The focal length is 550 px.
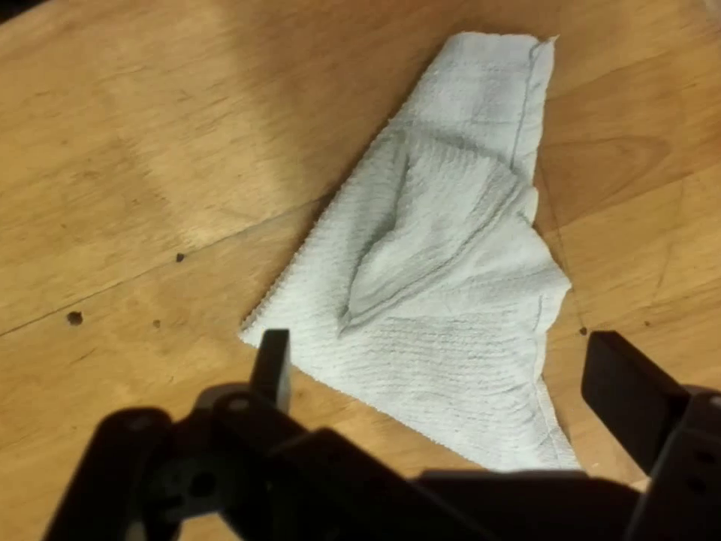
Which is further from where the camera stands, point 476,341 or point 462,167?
point 476,341

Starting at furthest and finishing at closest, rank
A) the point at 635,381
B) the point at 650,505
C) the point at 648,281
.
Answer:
1. the point at 648,281
2. the point at 635,381
3. the point at 650,505

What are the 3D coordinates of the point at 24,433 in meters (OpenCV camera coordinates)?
(-0.226, 0.109, 0.360)

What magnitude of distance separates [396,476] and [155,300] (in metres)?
0.276

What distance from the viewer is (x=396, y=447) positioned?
39.6 cm

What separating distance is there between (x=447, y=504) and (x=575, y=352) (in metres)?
0.326

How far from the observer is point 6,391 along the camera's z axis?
346 mm

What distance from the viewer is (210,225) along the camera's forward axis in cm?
31.5

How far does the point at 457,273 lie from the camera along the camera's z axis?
1.049ft

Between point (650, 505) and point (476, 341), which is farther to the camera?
point (476, 341)

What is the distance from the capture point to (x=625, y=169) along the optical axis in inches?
12.93

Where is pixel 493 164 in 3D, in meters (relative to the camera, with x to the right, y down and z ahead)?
(0.071, -0.057, 0.301)

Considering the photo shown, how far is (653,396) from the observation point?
130 mm

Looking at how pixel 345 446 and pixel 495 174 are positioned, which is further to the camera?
pixel 495 174

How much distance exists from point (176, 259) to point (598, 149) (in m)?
0.252

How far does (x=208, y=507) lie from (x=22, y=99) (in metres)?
0.256

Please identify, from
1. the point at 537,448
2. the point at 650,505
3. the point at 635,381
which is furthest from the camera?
the point at 537,448

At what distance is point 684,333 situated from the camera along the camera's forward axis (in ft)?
1.251

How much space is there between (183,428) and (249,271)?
0.220 metres

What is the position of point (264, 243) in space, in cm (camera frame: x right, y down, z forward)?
(-5.7, -1.6, 32.2)

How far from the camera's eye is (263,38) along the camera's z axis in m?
0.278

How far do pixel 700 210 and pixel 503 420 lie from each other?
17.7 cm

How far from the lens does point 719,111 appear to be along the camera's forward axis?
320mm
